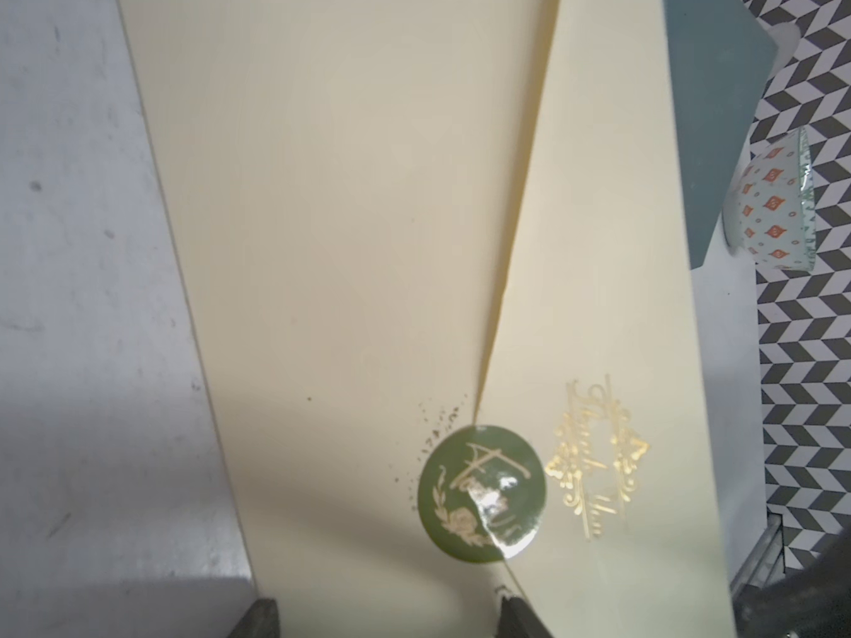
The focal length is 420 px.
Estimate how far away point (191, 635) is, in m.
0.09
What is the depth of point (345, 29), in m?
0.09
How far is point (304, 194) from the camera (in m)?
0.09
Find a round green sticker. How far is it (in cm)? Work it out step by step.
Pixel: (480, 493)
Edge pixels: (459, 559), (503, 427)
Span in the image = √((503 - 459)² + (559 - 427)²) = 139 px
True span ≈ 3.1 cm
Depth = focal length × true span / span in the image = 420 × 3.1 / 139 = 9.4 cm
